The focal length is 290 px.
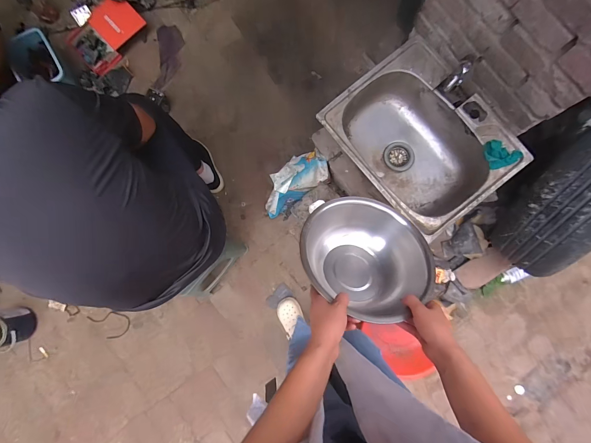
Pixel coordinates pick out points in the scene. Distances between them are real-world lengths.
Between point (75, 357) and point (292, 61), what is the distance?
1715 mm

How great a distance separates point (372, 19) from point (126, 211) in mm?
1254

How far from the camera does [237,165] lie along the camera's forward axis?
1397 mm

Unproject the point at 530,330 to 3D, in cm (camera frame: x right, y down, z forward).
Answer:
(104.1, 48.2, 127.7)

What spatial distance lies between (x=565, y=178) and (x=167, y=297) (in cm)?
116.4

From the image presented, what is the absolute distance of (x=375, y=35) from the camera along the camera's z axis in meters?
1.272

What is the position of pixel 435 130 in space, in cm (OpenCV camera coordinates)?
(48.9, -31.6, 100.7)

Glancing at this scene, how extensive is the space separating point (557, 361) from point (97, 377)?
205.0 centimetres

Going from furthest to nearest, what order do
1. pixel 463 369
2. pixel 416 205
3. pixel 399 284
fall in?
pixel 416 205 → pixel 399 284 → pixel 463 369

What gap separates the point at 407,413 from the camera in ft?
1.147

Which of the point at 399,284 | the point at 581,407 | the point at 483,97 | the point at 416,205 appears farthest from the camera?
the point at 581,407

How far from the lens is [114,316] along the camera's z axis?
4.405 ft

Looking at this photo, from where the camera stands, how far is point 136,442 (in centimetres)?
128.2

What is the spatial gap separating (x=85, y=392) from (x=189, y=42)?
174.3 cm

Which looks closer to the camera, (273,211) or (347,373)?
(347,373)

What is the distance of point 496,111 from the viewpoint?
2.820 ft

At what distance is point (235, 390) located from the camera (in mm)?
1308

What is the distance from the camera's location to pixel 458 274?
128.4 cm

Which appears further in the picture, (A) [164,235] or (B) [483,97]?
(B) [483,97]

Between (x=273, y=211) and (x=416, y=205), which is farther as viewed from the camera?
(x=273, y=211)

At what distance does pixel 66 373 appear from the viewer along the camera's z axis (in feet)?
4.396

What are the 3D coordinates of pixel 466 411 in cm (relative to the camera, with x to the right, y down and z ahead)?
(23.0, 25.6, 38.9)

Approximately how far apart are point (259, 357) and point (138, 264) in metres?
0.811
